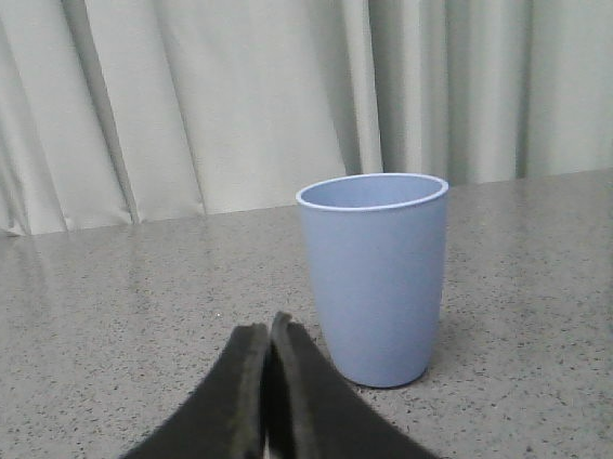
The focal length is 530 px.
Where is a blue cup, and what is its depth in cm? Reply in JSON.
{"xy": [374, 277], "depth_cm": 25.7}
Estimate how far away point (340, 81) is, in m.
0.650
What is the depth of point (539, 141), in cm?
70.4
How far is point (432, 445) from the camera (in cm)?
24.3
